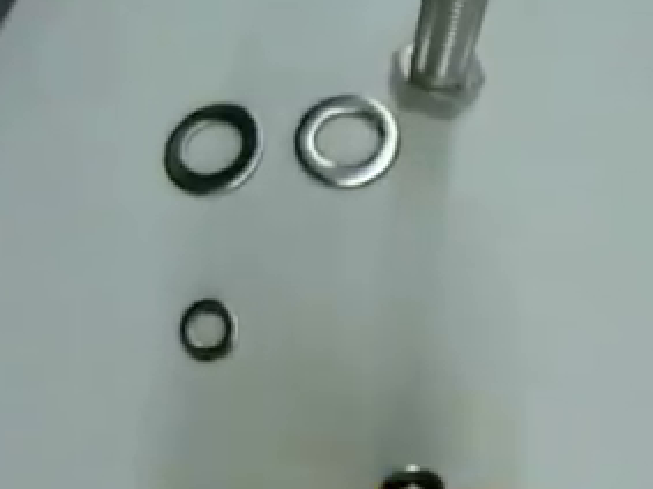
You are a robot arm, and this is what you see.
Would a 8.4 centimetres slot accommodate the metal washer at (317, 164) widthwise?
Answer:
Yes.
